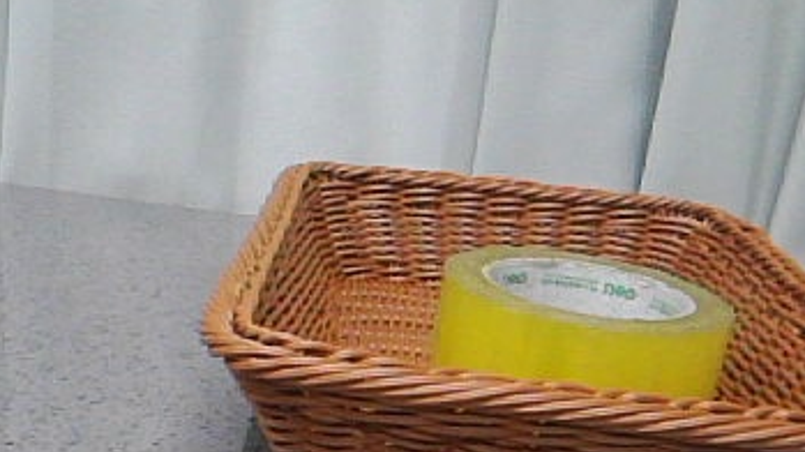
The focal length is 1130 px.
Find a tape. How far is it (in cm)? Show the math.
Pixel: (550, 314)
Endpoints: (441, 301), (730, 337)
Size in pixels = √((730 - 441)² + (337 - 301)²) = 291 px
Real size ≈ 10.4 cm
Depth = focal length · real size / size in pixels = 1130 · 10.4 / 291 = 40.4 cm
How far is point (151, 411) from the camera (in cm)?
43.1
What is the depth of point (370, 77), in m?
0.75
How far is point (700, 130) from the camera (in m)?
0.76
